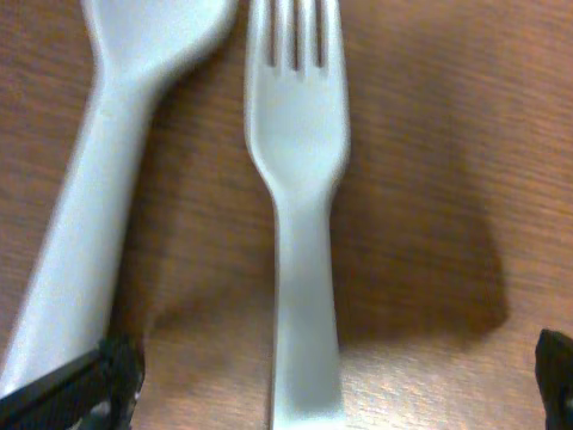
From the camera's view, which side of the pale plastic spoon seen at [153, 35] should you push, left or right, to slide it toward the white fork seen at [296, 99]?
Left

With a horizontal ruler's zero at the left edge of the photo, which has the larger reading, the white fork seen at [296, 99] or the pale plastic spoon seen at [153, 35]?
The white fork

